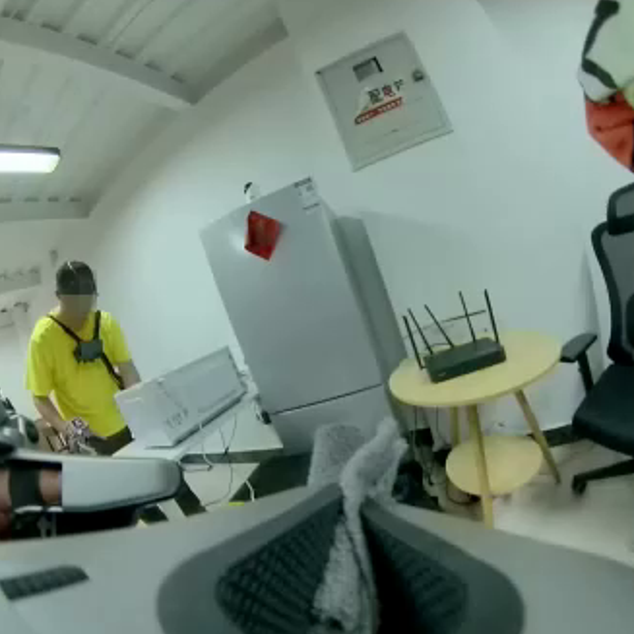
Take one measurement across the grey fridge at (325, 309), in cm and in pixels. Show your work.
Actual size ≈ 72.8 cm
Endpoints: (240, 341), (385, 287)
Size in pixels = √((385 − 240)² + (341 − 287)²) = 155 px
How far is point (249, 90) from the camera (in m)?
1.408
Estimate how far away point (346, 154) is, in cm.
126.3
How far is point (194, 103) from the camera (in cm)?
158.5
